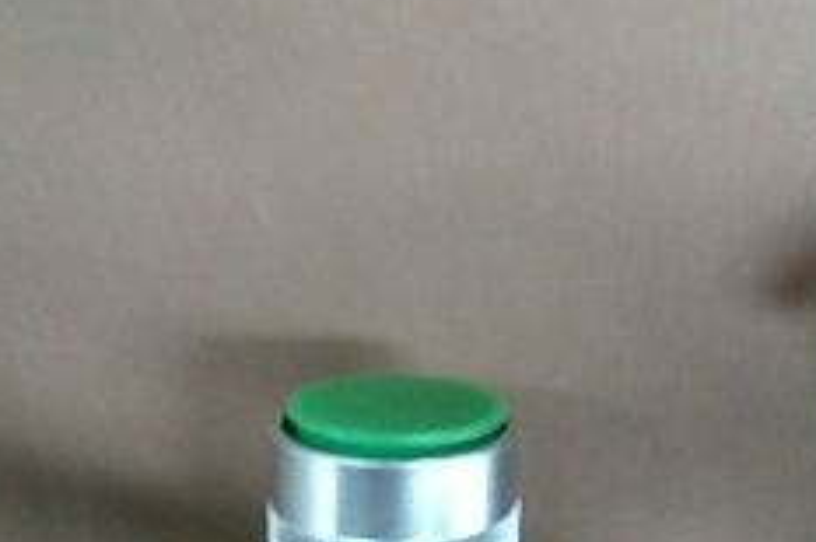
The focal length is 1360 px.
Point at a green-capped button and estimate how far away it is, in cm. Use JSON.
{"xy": [379, 417], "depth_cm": 14.9}
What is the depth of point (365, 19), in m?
0.17
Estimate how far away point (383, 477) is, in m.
0.14
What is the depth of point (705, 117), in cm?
17.2
